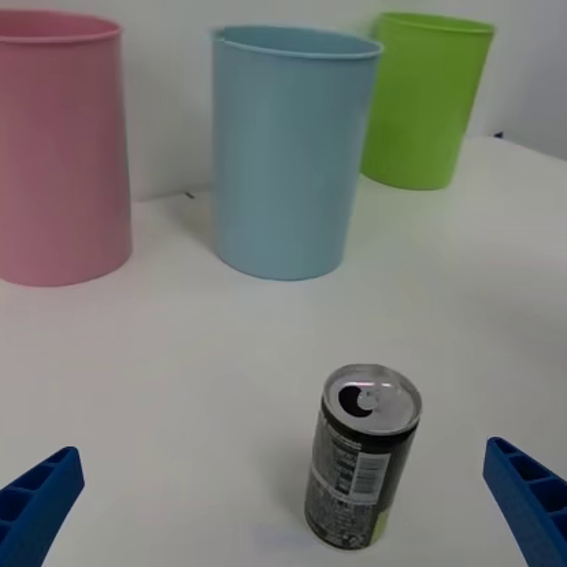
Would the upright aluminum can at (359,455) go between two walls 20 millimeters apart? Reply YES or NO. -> NO.
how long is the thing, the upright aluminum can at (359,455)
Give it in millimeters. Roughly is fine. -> 113 millimeters.
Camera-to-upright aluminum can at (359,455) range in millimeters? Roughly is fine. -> 273 millimeters.
